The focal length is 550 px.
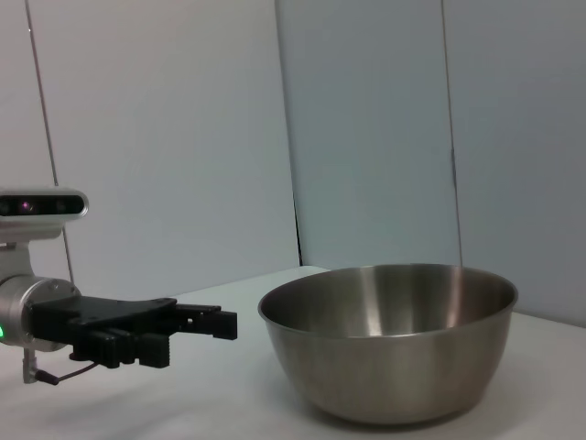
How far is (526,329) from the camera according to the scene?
24.75 inches

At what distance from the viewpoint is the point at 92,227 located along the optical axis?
0.877m

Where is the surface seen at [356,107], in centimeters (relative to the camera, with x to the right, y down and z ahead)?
(9.0, -17.7, 86.7)

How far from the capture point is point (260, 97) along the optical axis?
101.0 centimetres

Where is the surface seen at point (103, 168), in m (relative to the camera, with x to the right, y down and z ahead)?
(-0.309, -0.084, 0.879)

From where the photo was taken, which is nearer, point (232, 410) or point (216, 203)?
point (232, 410)

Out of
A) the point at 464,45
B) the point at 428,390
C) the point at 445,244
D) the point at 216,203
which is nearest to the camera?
the point at 428,390

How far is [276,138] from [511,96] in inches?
19.22

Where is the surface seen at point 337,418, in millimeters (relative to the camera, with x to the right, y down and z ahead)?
(32, 165, 468)

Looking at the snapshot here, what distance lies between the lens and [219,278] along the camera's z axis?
0.992m

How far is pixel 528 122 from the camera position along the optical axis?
0.621m

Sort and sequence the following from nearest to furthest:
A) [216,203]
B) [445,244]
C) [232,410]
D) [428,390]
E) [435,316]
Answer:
[428,390] → [232,410] → [435,316] → [445,244] → [216,203]

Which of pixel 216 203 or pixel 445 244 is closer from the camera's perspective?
pixel 445 244

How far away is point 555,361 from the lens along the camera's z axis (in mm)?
536

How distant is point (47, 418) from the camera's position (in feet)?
1.719

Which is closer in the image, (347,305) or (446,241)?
(347,305)

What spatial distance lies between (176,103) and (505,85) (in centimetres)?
53.2

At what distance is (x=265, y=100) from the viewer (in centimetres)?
101.5

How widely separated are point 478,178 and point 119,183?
0.548 meters

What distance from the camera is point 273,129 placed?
40.46 inches

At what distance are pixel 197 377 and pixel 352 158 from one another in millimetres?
453

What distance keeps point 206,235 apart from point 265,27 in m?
0.387

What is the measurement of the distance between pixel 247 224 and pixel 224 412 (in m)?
0.542
